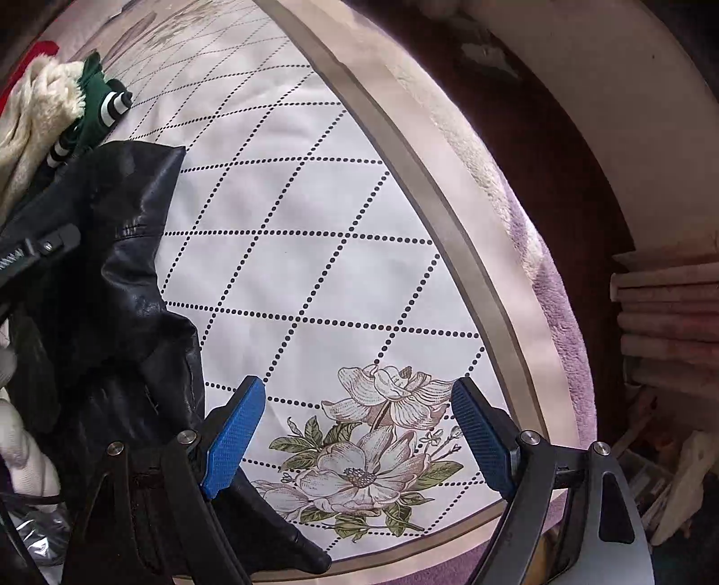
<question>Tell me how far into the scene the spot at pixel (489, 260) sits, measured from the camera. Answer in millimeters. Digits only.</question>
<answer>155</answer>
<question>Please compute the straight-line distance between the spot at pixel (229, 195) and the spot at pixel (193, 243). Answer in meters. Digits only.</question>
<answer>0.043</answer>
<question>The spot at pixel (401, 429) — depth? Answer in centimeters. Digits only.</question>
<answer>15.2</answer>
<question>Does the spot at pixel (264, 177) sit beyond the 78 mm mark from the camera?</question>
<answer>Yes</answer>
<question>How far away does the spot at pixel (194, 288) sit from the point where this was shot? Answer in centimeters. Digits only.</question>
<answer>17.0</answer>
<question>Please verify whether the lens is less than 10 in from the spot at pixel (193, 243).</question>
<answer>Yes</answer>
